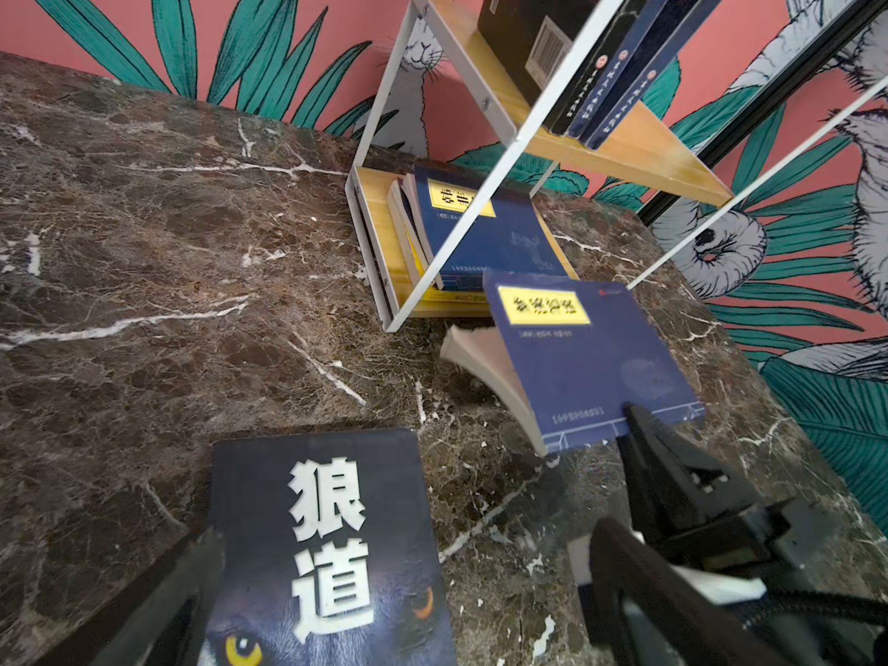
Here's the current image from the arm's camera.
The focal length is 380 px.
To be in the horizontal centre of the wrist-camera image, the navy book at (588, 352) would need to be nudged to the left.
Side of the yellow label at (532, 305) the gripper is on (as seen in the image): left
